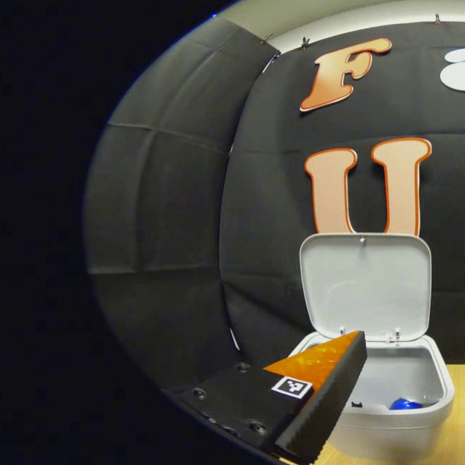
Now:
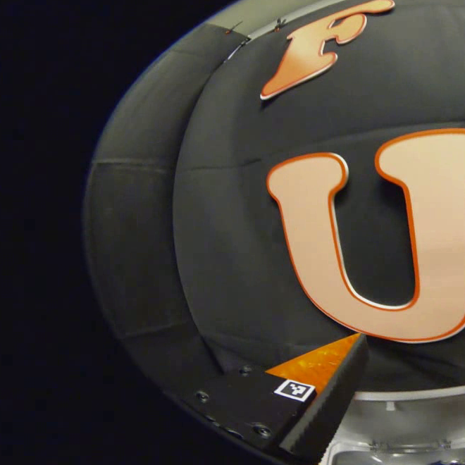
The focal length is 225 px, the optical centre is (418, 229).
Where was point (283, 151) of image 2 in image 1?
[317, 146]
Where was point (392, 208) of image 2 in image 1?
[378, 178]
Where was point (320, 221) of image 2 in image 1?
[337, 186]
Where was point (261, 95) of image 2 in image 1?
[300, 107]
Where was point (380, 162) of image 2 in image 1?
[372, 154]
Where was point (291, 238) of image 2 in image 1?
[317, 196]
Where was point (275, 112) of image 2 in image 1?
[311, 120]
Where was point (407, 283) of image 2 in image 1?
[382, 222]
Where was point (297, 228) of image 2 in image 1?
[322, 190]
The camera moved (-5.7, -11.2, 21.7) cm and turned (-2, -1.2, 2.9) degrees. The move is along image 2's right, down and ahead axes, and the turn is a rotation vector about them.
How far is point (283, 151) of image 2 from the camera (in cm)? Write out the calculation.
Same point in image 1: (317, 146)
Lens distortion: too large to triangulate
Depth ≈ 27.5 cm
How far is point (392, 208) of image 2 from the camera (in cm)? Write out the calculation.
Same point in image 1: (378, 178)
Lens distortion: too large to triangulate
Depth ≈ 26.8 cm
